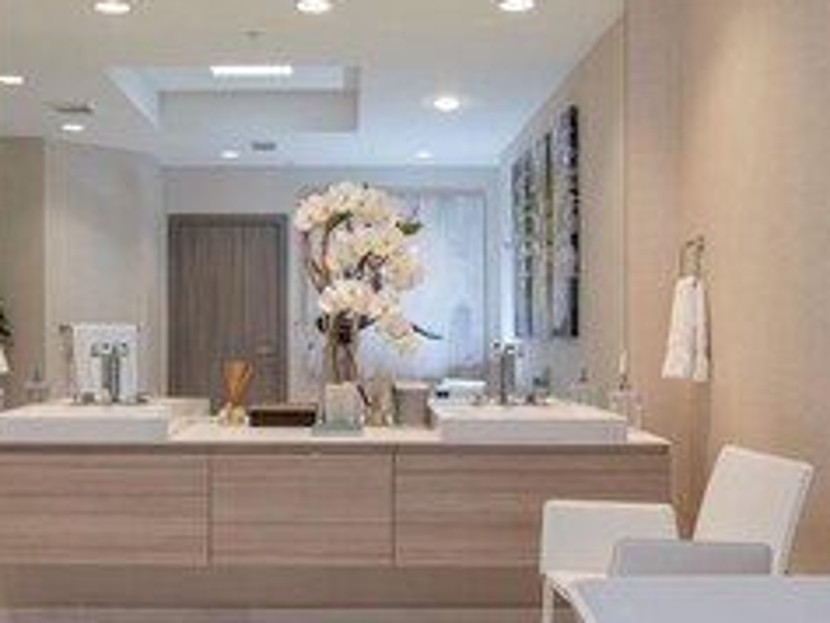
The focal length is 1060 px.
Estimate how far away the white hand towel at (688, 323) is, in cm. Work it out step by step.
Edges: (686, 276), (685, 380)
True size ~ 33.6 cm
Size in pixels = sqrt((686 - 685)**2 + (380 - 276)**2) = 104 px
Distance = focal length * true size / size in pixels = 1060 * 33.6 / 104 = 342.5 cm
